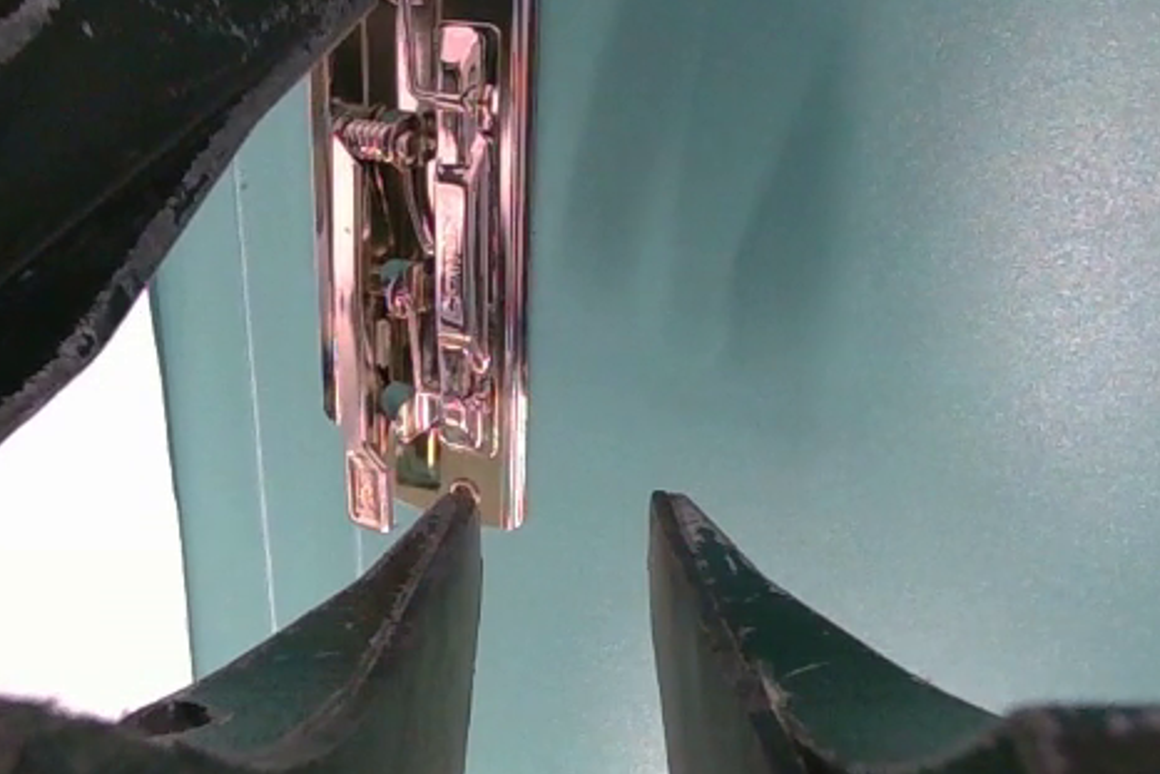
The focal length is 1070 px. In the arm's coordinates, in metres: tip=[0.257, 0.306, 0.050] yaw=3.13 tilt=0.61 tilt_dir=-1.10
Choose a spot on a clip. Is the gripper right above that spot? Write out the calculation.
Clip: pixel (434, 217)
Going straight down, the gripper lands at: (625, 433)
Error right in the image ~ -0.026 m
Error up in the image ~ 0.037 m
Image right, in the arm's axes = (cos(yaw), sin(yaw)) = (cos(3.13), sin(3.13)) = (-1.000, 0.012)
Image up, in the arm's axes = (-sin(yaw), cos(yaw)) = (-0.012, -1.000)
Move = error right * image right + error up * image up = -0.026 * (-1.000, 0.012) + 0.037 * (-0.012, -1.000) = (0.026, -0.037) m
Target = tip + move = (0.257, 0.306) + (0.026, -0.037) = (0.283, 0.269) m
Distance to move = sqrt(0.026**2 + (-0.037)**2) = 0.045 m
Lined up (within 0.02 m)? 0.045 >= 0.02, so no
